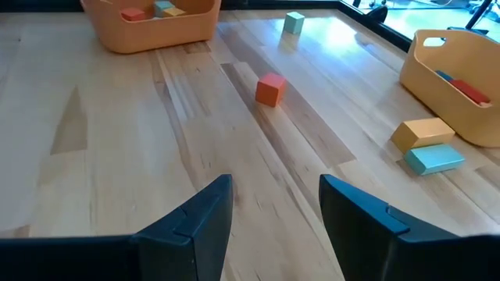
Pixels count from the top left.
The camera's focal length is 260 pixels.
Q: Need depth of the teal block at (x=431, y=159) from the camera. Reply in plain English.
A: Measured from the camera, the teal block at (x=431, y=159) is 28.5 cm away.
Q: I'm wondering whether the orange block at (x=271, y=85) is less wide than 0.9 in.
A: nope
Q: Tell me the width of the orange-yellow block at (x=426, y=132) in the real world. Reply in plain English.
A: To fit around the orange-yellow block at (x=426, y=132), the fingers should spread 3.3 cm.
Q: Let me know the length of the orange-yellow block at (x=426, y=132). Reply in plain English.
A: The true length of the orange-yellow block at (x=426, y=132), not its pixel size, is 6.8 cm.
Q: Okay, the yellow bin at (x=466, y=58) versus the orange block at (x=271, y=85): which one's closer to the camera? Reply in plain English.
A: Looking at the yellow bin at (x=466, y=58) and the orange block at (x=271, y=85), what sits nearer the lens is the orange block.
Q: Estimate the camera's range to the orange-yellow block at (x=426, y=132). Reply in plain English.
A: The orange-yellow block at (x=426, y=132) is at a depth of 29.7 cm.
